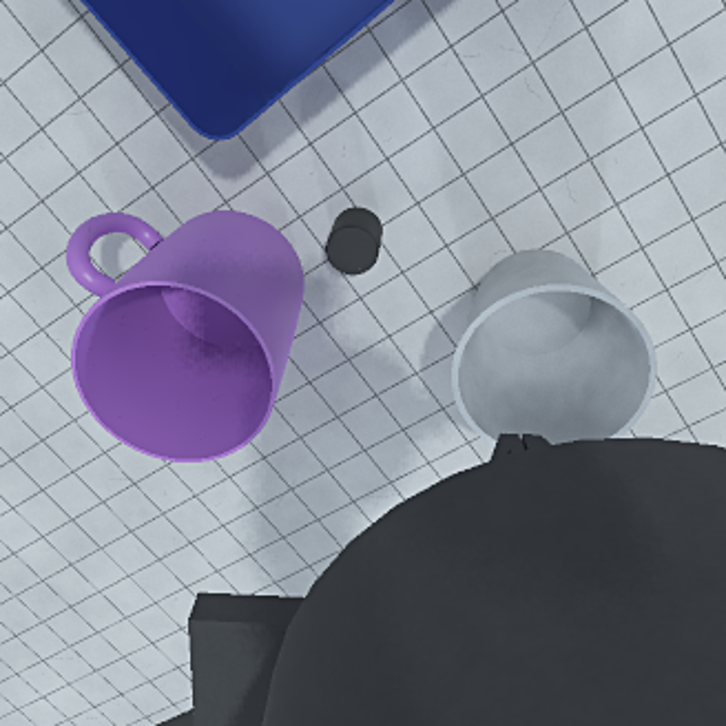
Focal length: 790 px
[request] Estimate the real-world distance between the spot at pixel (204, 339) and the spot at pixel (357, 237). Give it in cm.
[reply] Roughly 12 centimetres
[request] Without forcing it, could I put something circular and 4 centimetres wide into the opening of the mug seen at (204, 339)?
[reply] Yes
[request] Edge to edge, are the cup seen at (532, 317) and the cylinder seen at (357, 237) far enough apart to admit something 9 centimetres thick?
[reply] No
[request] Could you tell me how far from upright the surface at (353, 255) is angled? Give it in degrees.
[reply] Roughly 90°
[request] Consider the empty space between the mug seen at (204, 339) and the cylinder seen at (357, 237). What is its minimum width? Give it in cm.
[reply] Roughly 2 centimetres
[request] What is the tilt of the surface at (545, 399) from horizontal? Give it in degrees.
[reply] Roughly 80°
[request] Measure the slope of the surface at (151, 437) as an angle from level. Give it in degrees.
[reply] Roughly 89°
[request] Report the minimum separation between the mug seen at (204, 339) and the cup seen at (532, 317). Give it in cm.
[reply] Roughly 7 centimetres
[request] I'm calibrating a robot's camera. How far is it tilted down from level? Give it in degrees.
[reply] Roughly 60°
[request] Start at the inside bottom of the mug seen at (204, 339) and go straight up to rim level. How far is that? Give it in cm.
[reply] Roughly 10 centimetres
